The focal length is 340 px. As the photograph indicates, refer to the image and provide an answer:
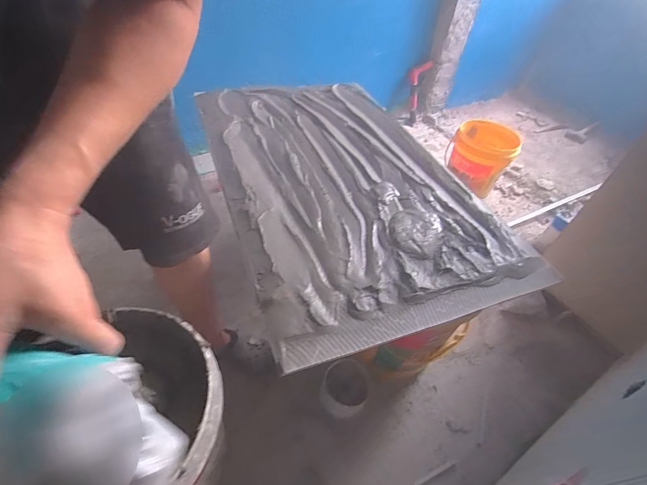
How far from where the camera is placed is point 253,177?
80.6 cm

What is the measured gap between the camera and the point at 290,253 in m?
0.650

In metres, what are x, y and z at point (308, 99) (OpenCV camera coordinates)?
(-0.049, -0.465, 1.115)

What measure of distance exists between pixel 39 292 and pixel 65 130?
11.6 cm

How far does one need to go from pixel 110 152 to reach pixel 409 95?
1.715 meters

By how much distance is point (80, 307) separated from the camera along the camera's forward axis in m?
0.253

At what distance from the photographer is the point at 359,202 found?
2.584 feet

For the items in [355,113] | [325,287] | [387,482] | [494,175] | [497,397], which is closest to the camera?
[325,287]

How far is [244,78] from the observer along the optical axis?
174.7 centimetres

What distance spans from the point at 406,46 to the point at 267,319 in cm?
156.6

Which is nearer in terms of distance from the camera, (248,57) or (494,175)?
(494,175)

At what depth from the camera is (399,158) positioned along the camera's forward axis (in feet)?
3.061

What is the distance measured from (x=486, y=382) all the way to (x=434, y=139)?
1.231 m

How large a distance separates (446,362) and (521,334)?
25.5 cm

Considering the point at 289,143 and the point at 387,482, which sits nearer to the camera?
the point at 387,482

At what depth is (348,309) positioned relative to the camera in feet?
1.942

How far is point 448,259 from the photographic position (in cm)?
68.8

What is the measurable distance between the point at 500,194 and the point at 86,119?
1.545 metres

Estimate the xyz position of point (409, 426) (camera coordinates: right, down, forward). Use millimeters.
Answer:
(204, 437, 815)

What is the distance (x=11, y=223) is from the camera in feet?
0.725

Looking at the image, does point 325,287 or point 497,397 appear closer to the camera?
point 325,287

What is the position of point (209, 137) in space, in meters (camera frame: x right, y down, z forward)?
(-0.305, -0.280, 0.918)

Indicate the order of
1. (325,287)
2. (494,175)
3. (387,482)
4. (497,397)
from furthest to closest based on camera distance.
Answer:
(494,175), (497,397), (387,482), (325,287)
